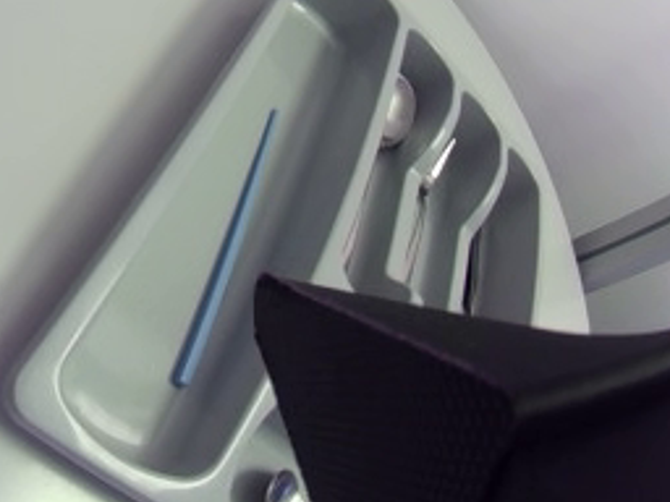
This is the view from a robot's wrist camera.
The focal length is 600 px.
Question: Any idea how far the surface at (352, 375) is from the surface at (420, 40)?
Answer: 38 cm

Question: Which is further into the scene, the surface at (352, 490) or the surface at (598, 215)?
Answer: the surface at (598, 215)

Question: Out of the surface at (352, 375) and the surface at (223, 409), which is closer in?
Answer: the surface at (352, 375)

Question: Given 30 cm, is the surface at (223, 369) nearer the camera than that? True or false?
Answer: true

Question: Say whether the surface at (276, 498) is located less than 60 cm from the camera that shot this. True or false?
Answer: true

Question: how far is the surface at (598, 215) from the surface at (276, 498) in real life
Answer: 88 cm

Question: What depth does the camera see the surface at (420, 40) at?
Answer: 42 cm

